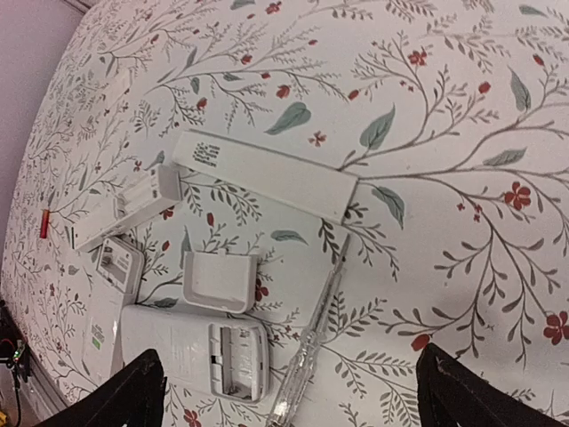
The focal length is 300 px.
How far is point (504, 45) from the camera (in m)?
0.142
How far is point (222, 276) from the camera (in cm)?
19.5
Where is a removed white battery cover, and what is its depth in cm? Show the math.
Position in the image: (218, 279)
Endpoints: (216, 308), (221, 250)
Apparent size = √((221 − 216)² + (308 − 250)²) = 58 px
True size ≈ 3.9 cm
Distance from the camera = focal length × true size / apparent size = 300 × 3.9 / 58 = 20.2 cm
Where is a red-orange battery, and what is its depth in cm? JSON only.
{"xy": [46, 211], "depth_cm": 34.8}
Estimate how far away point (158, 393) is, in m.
0.088
